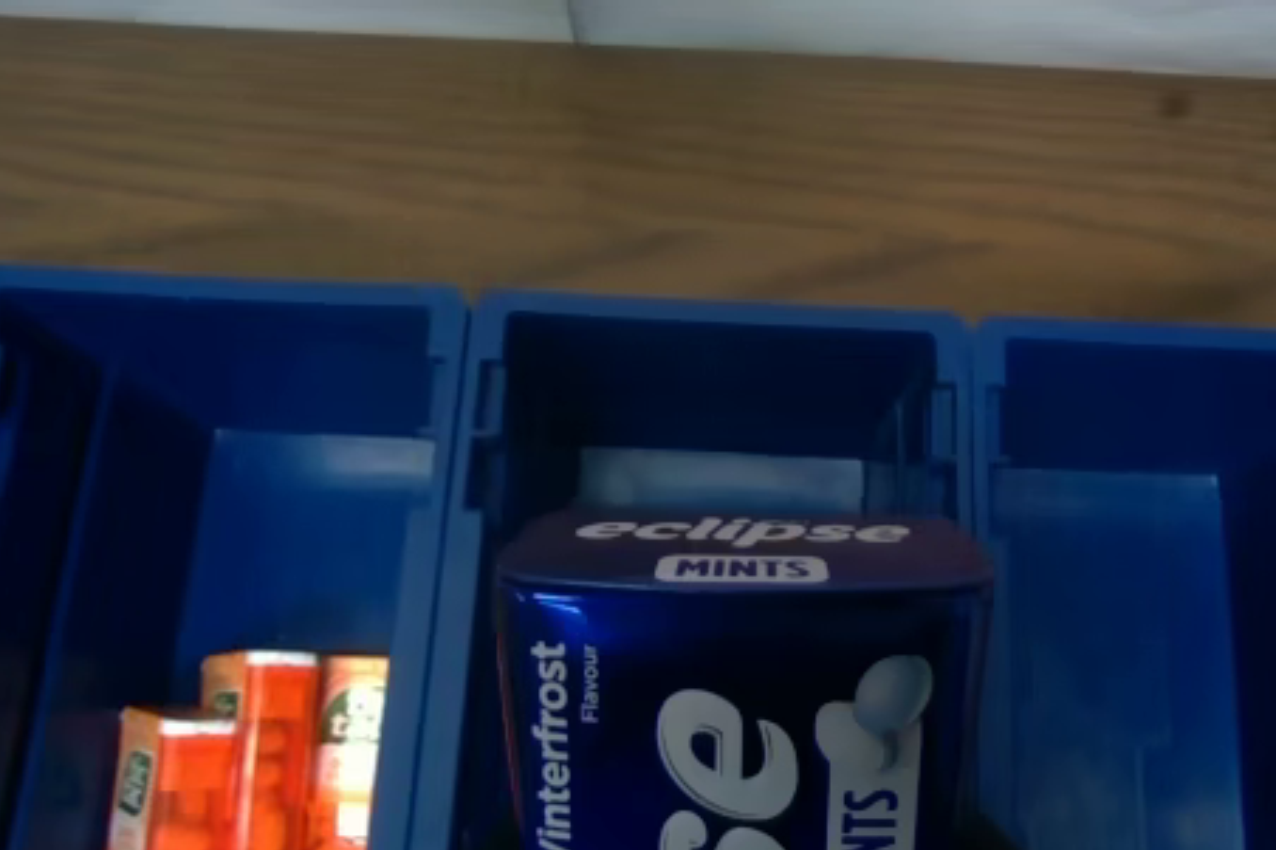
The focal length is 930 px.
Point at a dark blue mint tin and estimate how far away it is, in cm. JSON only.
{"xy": [741, 653], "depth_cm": 6.6}
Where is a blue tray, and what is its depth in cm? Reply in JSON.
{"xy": [238, 461], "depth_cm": 24.1}
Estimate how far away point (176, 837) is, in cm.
19.8
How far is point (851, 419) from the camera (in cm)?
22.4
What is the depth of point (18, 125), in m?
0.27
